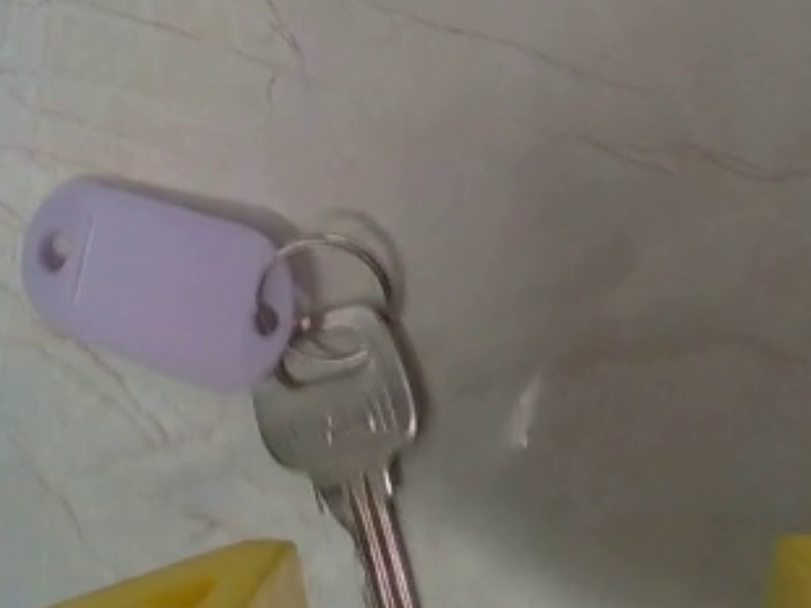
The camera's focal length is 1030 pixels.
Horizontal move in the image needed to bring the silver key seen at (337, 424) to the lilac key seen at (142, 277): left.
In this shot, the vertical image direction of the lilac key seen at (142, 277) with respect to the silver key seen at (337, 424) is up.
